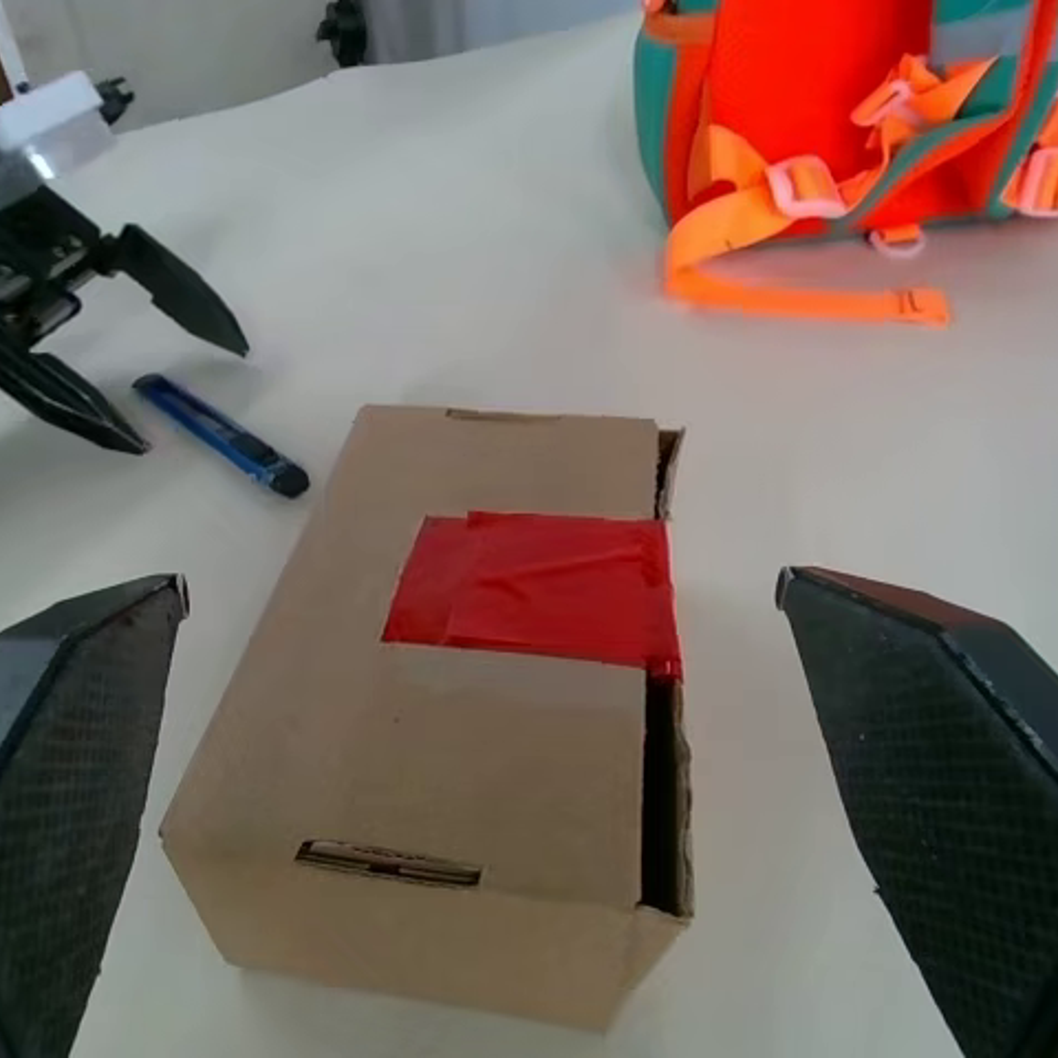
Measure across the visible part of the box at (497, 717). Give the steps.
True span ≈ 9.2 cm
Edges: (224, 702), (679, 727)
Span in the image = √((679 - 224)² + (727 - 702)²) = 456 px
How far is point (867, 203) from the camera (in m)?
0.40
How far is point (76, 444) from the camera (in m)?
0.35
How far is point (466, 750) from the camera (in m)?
0.17
